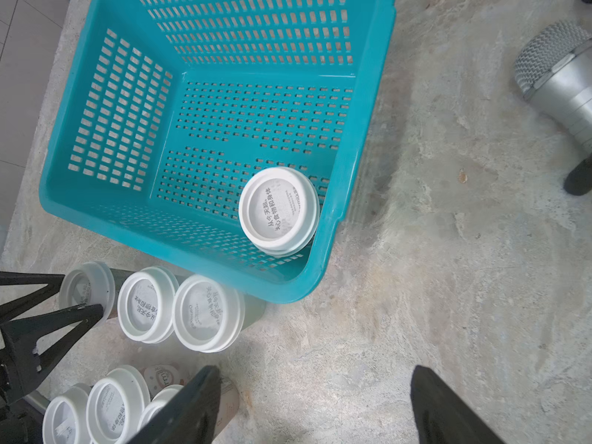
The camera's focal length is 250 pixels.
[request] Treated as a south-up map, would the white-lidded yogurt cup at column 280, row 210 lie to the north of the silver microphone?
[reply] Yes.
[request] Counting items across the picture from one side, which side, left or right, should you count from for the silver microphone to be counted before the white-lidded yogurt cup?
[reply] Right.
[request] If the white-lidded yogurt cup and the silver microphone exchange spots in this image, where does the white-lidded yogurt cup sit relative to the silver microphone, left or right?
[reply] Right.
